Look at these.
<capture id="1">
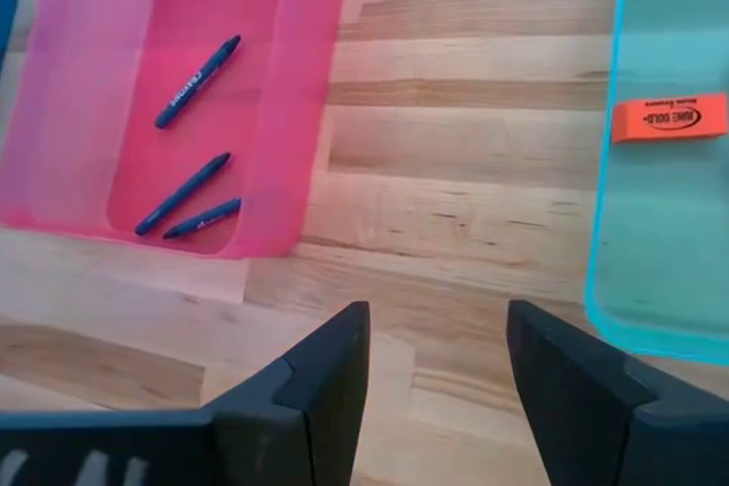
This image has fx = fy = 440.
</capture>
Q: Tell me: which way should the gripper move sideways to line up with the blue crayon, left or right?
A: Left
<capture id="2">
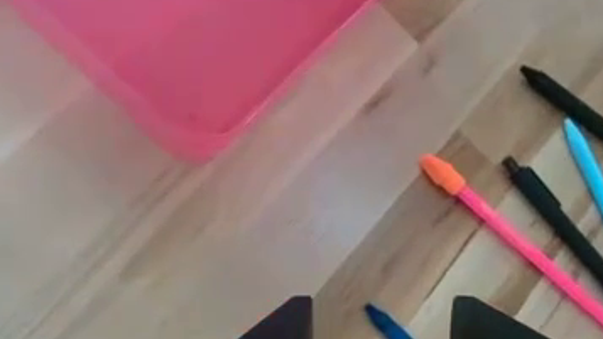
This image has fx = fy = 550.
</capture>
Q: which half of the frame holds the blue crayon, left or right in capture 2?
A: Right
